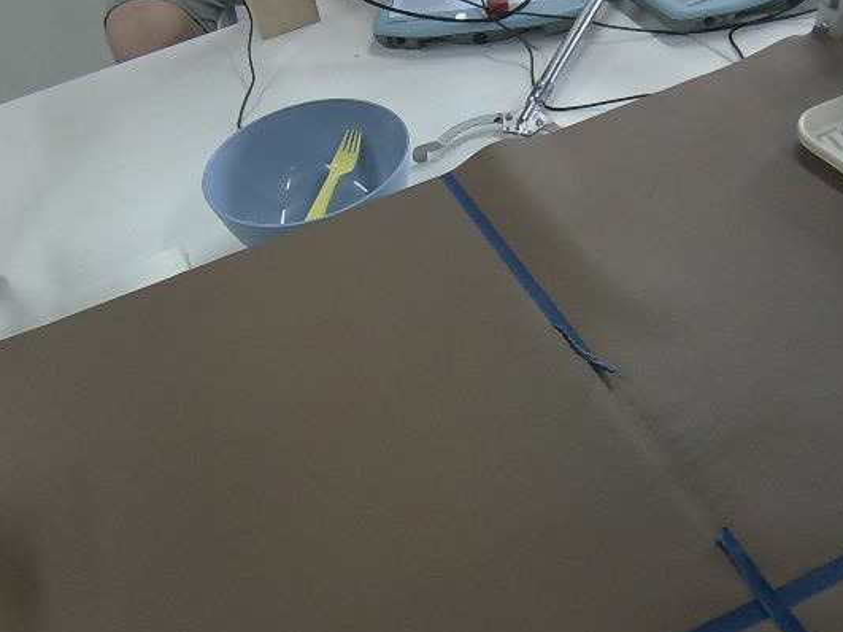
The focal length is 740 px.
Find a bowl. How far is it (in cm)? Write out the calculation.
Pixel: (265, 175)
Opposite edges: (206, 201), (405, 125)
Apparent size = sqrt((405 - 206)^2 + (201 - 125)^2) = 213 px
True size: about 19.5 cm
Distance from the camera = focal length * true size / apparent size = 740 * 19.5 / 213 = 67.7 cm
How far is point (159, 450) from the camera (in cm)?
47.1
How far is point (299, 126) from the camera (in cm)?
74.4
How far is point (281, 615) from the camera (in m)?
0.384
